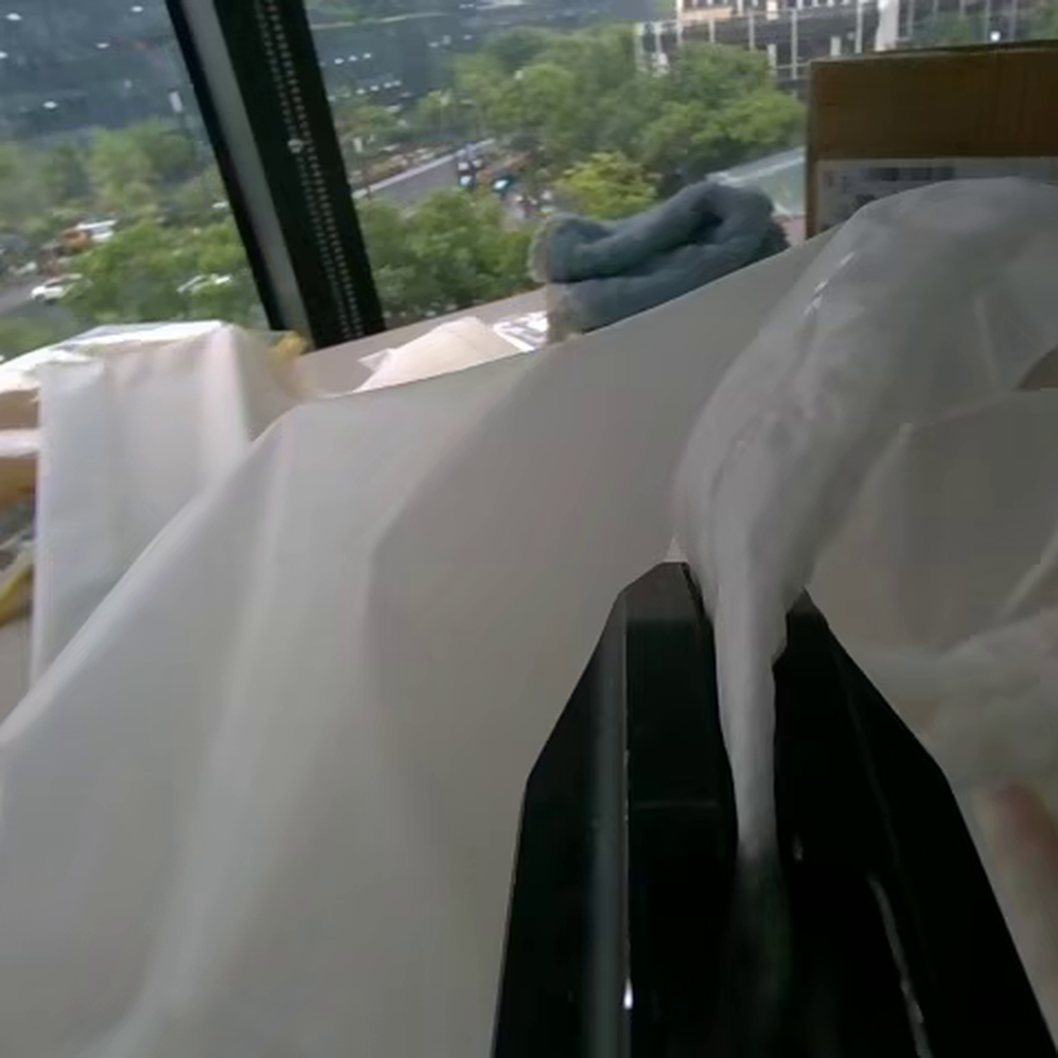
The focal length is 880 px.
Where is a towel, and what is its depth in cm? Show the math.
Pixel: (613, 270)
Edges: (545, 281), (770, 218)
Apparent size = sqrt((770 - 545)^2 + (281 - 218)^2) = 234 px
Real size ≈ 11.3 cm
Distance from the camera = focal length * real size / apparent size = 880 * 11.3 / 234 = 42.5 cm
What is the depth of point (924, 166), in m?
0.449
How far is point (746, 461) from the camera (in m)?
0.076
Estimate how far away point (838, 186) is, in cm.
47.5
